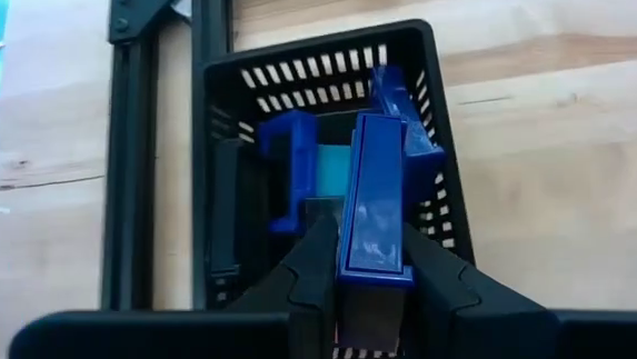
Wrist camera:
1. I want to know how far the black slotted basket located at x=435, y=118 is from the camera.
Its depth is about 150 millimeters.
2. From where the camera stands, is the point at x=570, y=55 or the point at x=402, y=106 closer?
That's the point at x=402, y=106.
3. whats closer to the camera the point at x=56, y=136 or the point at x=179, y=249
It's the point at x=179, y=249.
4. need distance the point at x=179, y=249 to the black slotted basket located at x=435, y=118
About 161 millimeters apart.
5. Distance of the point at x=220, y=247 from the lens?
The point at x=220, y=247 sits about 165 millimeters away.
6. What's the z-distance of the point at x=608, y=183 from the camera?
Approximately 179 millimeters.
